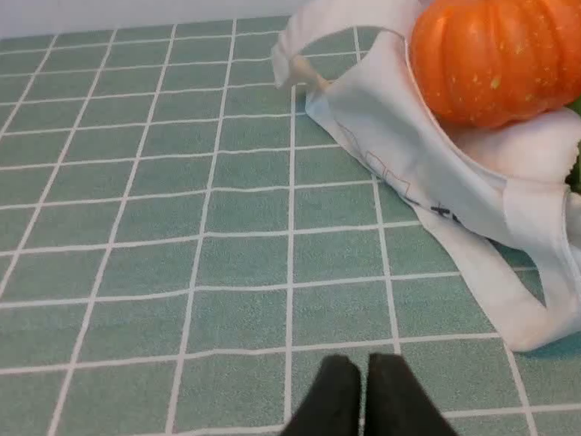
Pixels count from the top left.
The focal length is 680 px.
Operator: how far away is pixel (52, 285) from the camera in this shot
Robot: Depth: 34.1 cm.
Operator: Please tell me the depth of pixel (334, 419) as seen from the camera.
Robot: That's 9.0 cm.
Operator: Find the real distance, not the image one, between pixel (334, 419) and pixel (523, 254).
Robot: It's about 25.4 cm.
